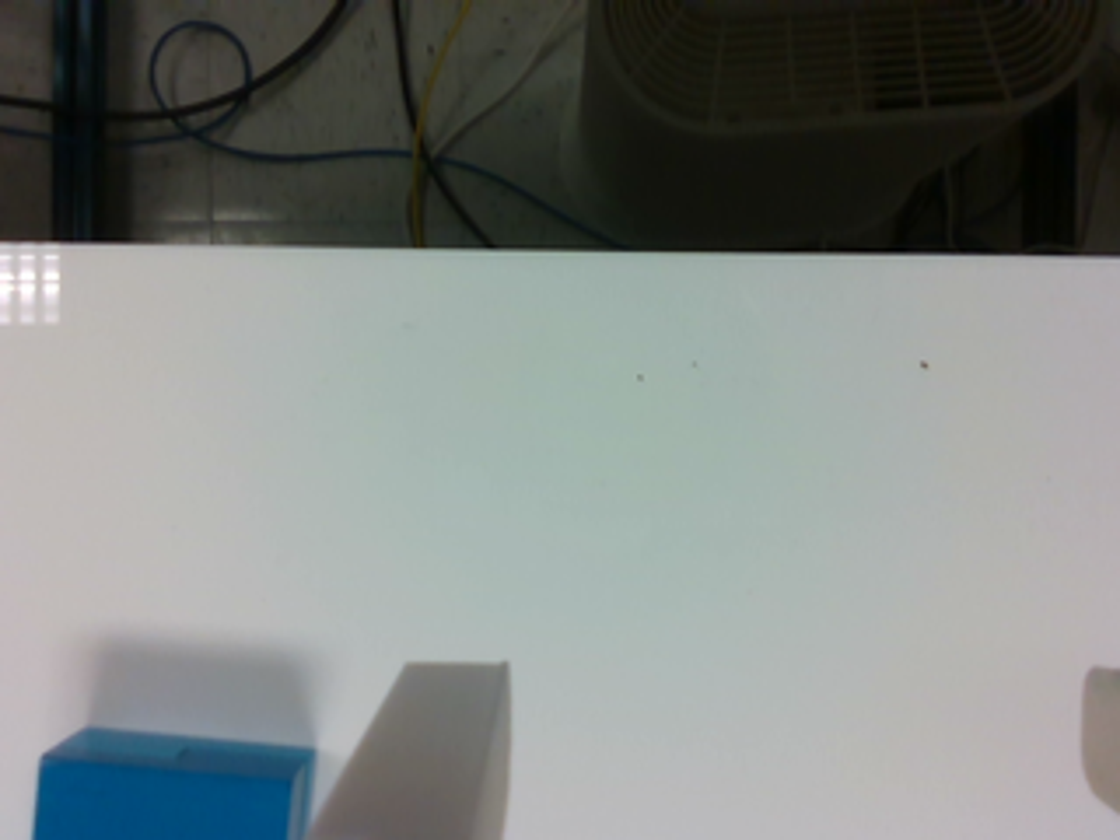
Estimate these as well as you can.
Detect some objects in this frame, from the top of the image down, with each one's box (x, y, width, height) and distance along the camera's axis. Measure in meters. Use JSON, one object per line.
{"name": "black cable", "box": [0, 0, 350, 122], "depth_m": 1.295}
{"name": "black cable", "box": [392, 0, 105, 248], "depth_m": 1.297}
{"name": "black cable", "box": [892, 175, 46, 77], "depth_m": 1.329}
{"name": "blue box", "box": [35, 728, 280, 112], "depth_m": 0.298}

